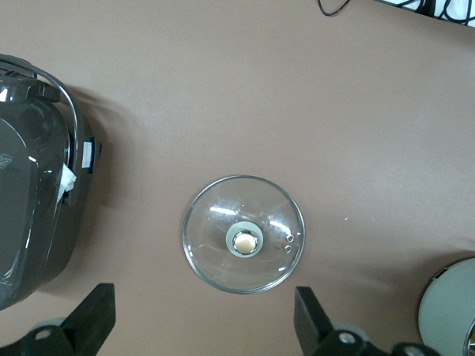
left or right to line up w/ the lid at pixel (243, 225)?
Right.

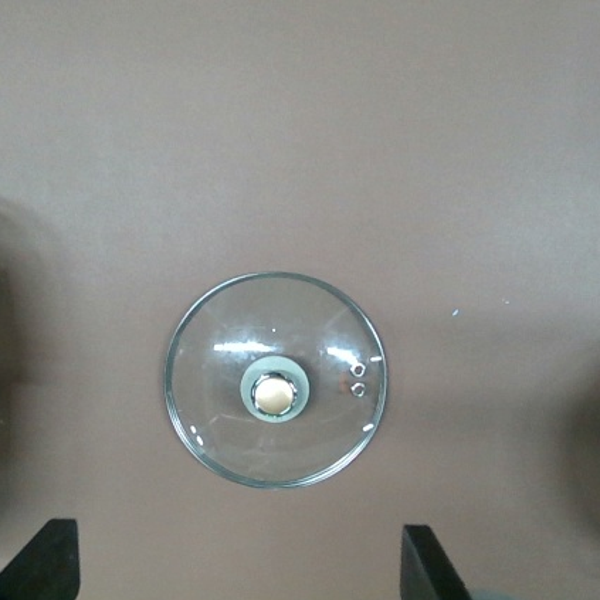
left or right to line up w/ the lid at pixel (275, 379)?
Right.

